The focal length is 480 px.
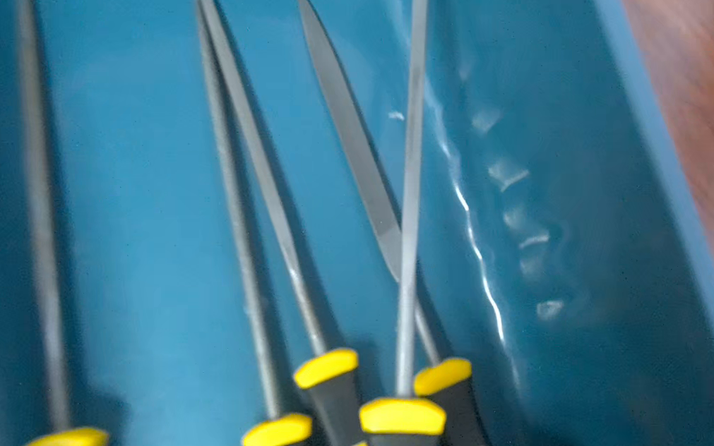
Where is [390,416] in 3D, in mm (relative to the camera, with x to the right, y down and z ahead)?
(6, 33, 83)

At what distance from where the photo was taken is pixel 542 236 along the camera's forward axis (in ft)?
0.379

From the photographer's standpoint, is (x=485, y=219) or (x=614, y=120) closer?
(x=614, y=120)

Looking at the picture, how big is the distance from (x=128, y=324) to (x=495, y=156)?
0.346ft

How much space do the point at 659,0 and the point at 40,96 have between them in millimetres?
218

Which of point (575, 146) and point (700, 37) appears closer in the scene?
point (575, 146)

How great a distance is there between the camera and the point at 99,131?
13.6cm

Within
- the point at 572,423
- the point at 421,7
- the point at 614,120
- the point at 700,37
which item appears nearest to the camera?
the point at 614,120

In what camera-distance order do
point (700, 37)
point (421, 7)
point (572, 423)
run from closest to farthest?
point (572, 423)
point (421, 7)
point (700, 37)

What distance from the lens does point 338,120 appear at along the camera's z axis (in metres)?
0.142

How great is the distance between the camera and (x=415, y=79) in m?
0.137

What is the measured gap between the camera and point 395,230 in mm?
136

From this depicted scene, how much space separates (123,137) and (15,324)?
0.053 metres

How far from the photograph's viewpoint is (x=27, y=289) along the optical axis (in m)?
0.123

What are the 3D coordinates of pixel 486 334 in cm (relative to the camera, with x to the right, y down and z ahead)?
(3.7, 3.0, 13.3)

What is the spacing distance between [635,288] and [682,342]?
0.012 m

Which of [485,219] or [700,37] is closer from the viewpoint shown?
[485,219]

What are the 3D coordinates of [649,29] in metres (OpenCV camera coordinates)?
(0.113, -0.069, 0.186)

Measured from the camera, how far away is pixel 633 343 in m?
0.094

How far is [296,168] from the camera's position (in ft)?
0.466

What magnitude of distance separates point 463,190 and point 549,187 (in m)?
0.031

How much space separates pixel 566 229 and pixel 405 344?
0.145ft

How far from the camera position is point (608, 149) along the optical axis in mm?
93
